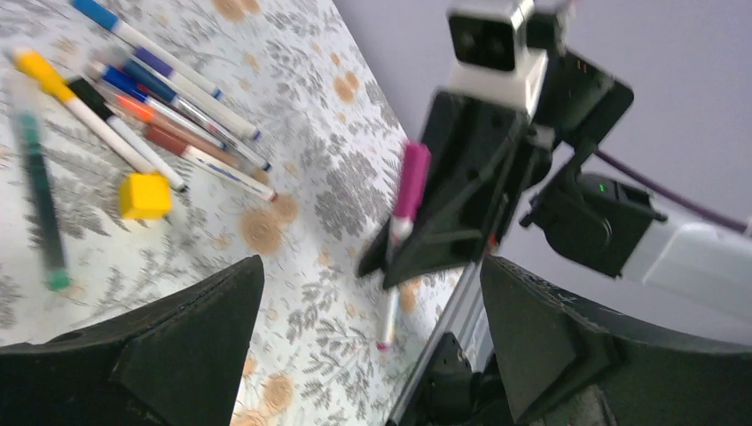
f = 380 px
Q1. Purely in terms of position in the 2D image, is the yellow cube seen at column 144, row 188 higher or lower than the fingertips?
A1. higher

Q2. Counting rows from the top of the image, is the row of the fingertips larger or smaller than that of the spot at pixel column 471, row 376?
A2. smaller

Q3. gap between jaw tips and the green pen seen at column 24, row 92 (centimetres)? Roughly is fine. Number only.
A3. 27

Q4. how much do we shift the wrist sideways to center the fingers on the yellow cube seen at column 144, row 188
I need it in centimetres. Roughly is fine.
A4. left by 16

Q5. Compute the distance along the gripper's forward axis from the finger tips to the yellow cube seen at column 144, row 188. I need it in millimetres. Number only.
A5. 102

